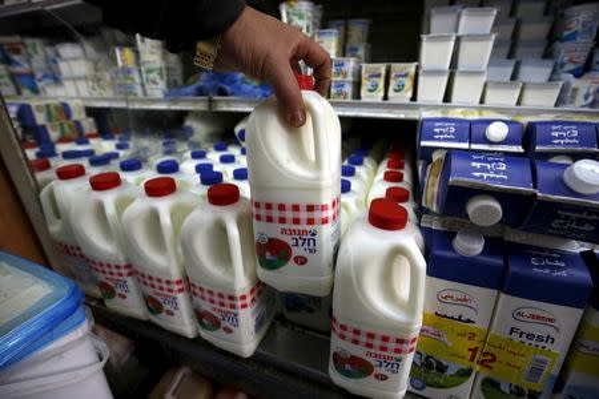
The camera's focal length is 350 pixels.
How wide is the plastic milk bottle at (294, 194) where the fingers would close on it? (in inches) 3.9 inches.
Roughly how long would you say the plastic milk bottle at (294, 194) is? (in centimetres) 24.8 centimetres.
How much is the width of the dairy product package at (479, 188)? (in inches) 3.1 inches.
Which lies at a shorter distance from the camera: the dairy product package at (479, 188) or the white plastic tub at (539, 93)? The dairy product package.
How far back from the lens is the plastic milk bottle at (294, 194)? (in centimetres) 39.9 centimetres.
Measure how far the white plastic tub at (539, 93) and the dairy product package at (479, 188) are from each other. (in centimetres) 39.1 centimetres.
